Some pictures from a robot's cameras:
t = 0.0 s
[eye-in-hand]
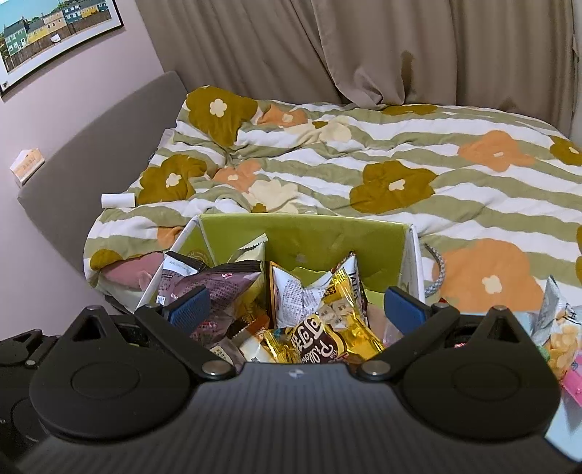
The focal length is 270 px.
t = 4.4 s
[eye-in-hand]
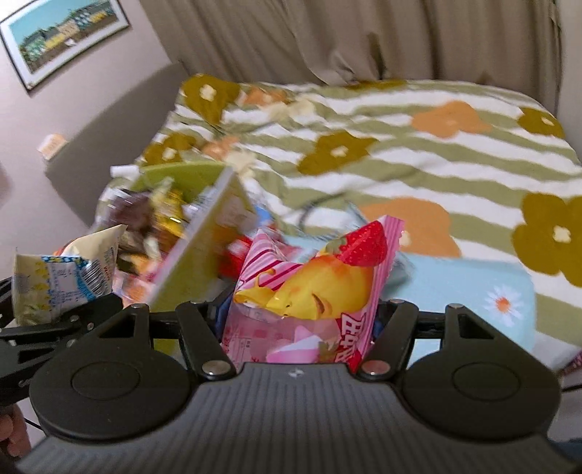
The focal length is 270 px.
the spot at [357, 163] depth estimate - 738 millimeters
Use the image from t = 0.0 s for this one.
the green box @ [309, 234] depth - 291 millimeters
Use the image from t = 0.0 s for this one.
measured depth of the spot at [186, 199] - 879 millimeters
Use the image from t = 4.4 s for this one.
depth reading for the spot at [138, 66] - 1258 millimeters
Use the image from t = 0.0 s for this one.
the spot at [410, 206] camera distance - 638 millimeters
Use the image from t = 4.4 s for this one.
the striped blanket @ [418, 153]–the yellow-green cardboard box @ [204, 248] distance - 637 millimeters
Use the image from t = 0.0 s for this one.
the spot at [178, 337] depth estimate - 71 millimeters
